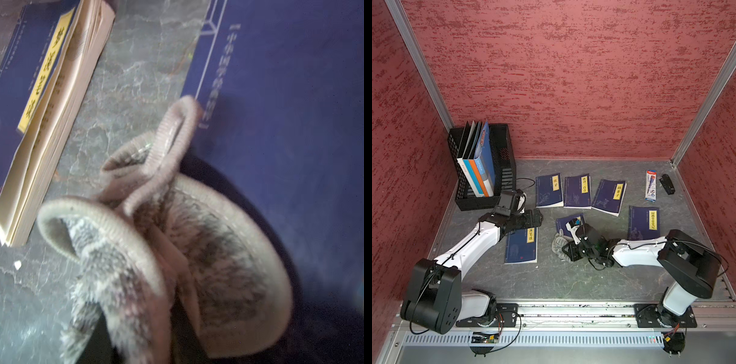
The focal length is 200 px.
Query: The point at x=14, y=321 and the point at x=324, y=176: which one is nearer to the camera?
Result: The point at x=324, y=176.
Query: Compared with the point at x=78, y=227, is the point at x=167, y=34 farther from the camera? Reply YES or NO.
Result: YES.
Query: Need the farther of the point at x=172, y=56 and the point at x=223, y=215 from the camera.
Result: The point at x=172, y=56.
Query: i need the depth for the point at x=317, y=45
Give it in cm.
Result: 10.2 centimetres.
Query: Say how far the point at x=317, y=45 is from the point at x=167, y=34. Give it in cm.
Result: 8.1 centimetres.
